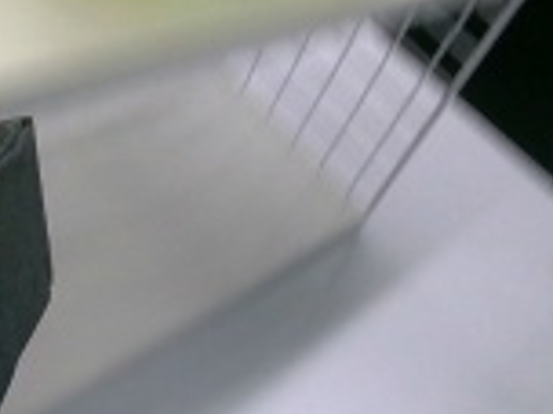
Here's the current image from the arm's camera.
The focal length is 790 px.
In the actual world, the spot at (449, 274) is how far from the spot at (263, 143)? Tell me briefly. I'd say 0.14 m.
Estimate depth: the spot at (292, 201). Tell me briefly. 0.46 m, roughly.
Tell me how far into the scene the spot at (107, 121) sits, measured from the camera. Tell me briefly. Close to 0.45 m.
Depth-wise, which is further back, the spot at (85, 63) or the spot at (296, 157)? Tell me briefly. I think the spot at (296, 157).
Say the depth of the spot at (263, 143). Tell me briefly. The spot at (263, 143) sits about 0.49 m away.
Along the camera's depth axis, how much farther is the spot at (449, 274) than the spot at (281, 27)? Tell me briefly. by 0.25 m
